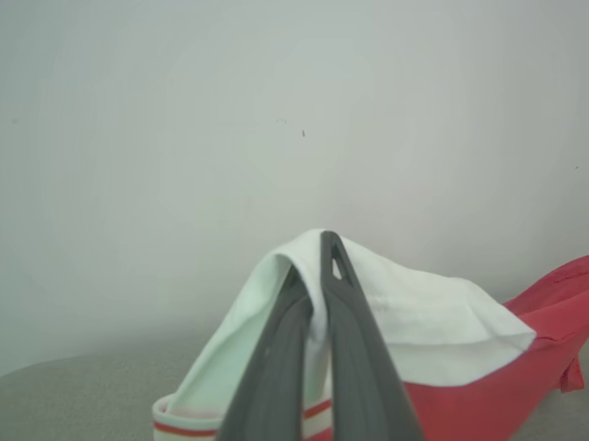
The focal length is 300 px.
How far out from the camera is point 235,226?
512 mm

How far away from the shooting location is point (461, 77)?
1.621 ft

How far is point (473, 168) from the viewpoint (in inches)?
21.98

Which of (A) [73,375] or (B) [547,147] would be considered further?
(B) [547,147]

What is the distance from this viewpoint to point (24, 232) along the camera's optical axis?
1.494ft

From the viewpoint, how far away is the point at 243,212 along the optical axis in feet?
1.661

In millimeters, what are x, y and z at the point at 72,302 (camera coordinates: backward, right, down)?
(-503, -367, 137)

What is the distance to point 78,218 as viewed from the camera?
46.4 centimetres

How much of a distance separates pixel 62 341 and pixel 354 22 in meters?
0.707

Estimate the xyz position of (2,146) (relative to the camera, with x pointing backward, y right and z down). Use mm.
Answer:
(-416, -394, -101)

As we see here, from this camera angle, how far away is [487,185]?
22.73 inches

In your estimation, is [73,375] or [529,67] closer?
[73,375]

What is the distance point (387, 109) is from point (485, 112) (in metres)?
0.198

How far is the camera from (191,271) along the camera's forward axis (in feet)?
1.720

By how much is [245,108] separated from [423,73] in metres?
0.293

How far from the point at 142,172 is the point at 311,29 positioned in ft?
1.060

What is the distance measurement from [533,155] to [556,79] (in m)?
0.144

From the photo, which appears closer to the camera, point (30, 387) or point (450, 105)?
point (30, 387)

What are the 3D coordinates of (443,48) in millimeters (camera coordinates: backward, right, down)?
(-474, 243, -281)

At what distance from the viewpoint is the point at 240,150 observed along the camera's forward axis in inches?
18.62

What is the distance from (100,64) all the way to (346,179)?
15.25 inches
